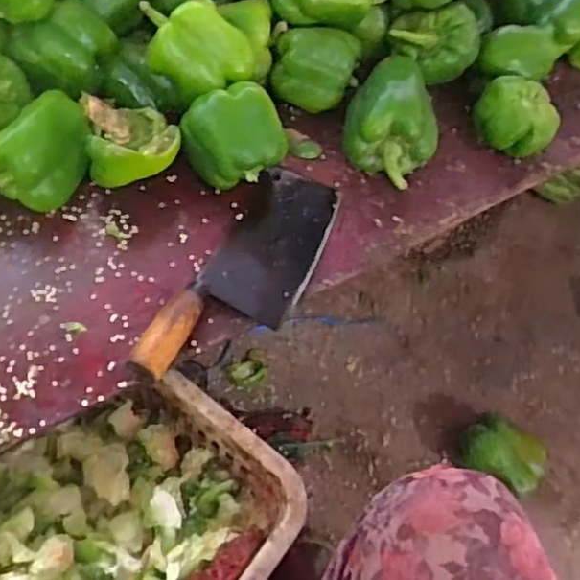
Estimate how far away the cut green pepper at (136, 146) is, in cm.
62.3
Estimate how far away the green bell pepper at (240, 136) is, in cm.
61.8
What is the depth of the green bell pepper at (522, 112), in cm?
68.1
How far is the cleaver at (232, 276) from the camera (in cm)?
58.0
